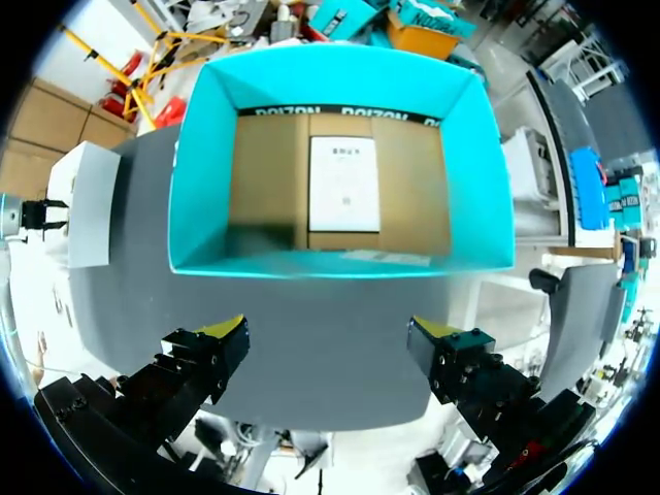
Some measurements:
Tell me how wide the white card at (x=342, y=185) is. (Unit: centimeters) 11.1
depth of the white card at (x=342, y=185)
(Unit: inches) 13.6
